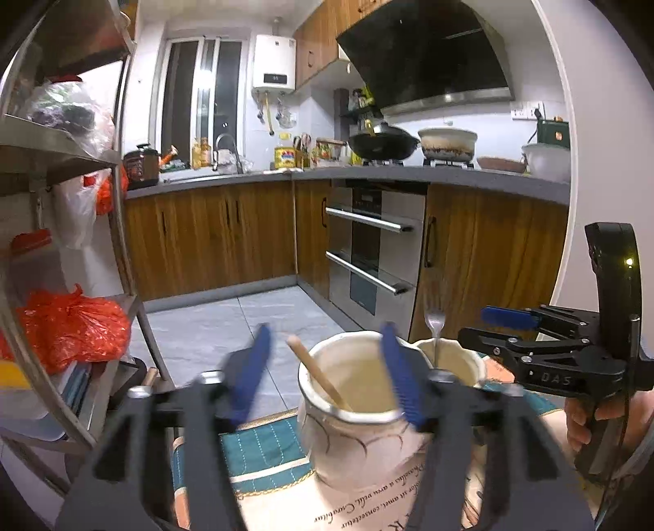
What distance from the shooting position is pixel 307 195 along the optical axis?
54.43 inches

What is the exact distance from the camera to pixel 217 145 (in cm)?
167.8

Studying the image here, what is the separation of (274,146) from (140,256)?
1335 mm

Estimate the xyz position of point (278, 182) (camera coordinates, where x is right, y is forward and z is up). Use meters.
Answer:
(-0.283, 1.491, 0.532)

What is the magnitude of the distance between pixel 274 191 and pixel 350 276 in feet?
2.52

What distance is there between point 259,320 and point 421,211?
1.05 m

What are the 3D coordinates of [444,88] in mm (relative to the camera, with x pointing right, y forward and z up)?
(590, 882, 876)

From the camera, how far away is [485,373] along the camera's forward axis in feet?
0.56

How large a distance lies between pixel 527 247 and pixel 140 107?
7.379ft

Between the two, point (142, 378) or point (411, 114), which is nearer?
point (142, 378)

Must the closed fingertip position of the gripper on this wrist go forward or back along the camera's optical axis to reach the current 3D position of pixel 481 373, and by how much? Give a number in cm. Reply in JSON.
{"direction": "forward", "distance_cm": 4.1}

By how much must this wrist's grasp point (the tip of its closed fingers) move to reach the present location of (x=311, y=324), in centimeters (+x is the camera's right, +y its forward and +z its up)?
(-6.7, 121.1, -27.1)

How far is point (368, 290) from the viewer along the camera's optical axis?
100.5 cm

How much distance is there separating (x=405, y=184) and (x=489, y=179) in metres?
0.32

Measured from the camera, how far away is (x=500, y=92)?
2.190 feet

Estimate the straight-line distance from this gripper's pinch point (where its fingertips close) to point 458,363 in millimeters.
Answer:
161

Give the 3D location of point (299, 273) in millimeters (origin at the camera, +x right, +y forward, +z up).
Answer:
(-165, 1709, -39)

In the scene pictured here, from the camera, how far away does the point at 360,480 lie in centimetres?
12.7

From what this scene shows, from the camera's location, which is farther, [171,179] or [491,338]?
[171,179]

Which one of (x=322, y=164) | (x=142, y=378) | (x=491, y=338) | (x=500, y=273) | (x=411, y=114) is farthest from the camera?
(x=322, y=164)

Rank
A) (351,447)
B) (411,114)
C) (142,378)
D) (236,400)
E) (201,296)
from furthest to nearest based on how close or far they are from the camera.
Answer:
(201,296), (411,114), (142,378), (351,447), (236,400)

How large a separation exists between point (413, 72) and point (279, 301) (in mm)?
1559

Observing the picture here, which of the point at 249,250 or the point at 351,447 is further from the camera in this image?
the point at 249,250

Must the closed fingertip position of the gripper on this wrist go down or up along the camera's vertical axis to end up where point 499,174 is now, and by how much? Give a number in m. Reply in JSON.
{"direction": "up", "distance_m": 0.234}

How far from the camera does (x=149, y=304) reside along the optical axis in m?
1.32

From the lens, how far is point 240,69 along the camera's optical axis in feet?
5.30

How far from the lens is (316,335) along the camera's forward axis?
124.9 centimetres
